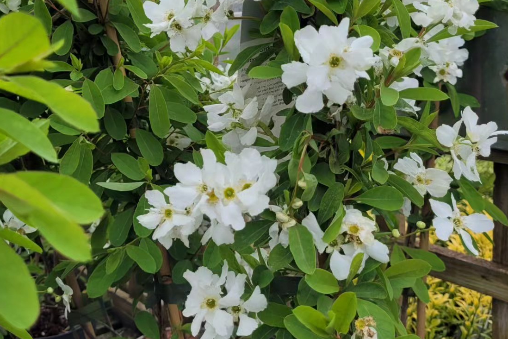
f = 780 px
Question: how long is the thing, the cluster of white blossom at (210, 197)
Answer in mm. Tell me briefly.
Answer: Looks like 128 mm.

